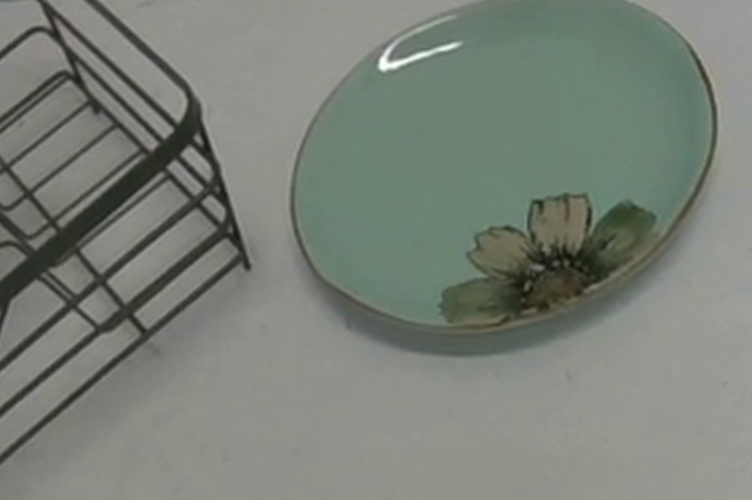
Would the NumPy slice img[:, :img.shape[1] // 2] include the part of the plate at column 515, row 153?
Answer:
No.
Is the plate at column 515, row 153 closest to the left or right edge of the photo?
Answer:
Right.
